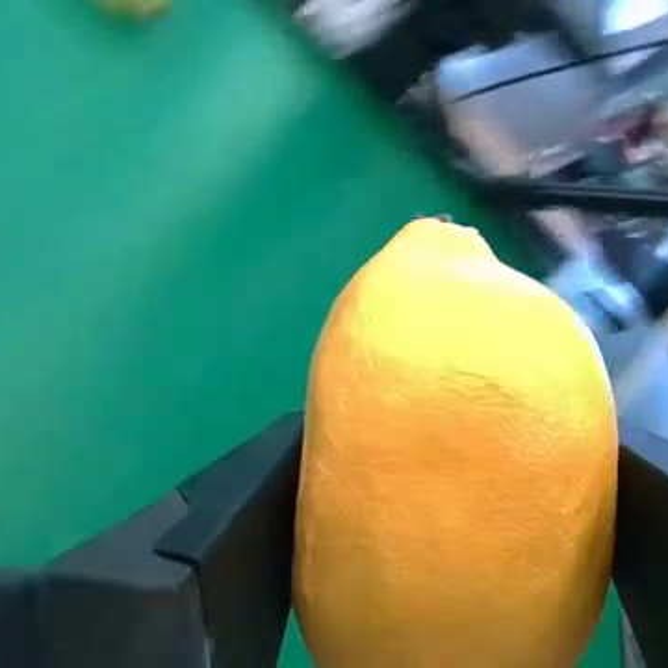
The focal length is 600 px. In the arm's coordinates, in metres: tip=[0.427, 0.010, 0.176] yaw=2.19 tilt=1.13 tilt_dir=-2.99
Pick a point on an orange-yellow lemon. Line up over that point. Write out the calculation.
Orange-yellow lemon: pixel (459, 448)
Going straight down, the gripper lands at: (78, 592)
Gap right in the picture ≈ -0.023 m (as if seen from straight overhead; perspective puts the point's pixel right of the landing spot)
Gap up in the picture ≈ -0.015 m (as if seen from straight overhead; perspective puts the point's pixel above the landing spot)
Picture right, in the arm's axes = (cos(yaw), sin(yaw)) = (cos(2.19), sin(2.19)) = (-0.580, 0.814)
Picture up, in the arm's axes = (-sin(yaw), cos(yaw)) = (-0.814, -0.580)
Move = gap right × picture right + gap up × picture up = -0.023 × (-0.580, 0.814) + (-0.015) × (-0.814, -0.580) = (0.026, -0.010) m
Goal = tip + move = (0.427, 0.010) + (0.026, -0.010) = (0.453, 0.000) m
Length of the move = √(0.026² + (-0.010)²) = 0.028 m
Lined up before the move (within 0.02 m)? 0.028 ≥ 0.02, so no
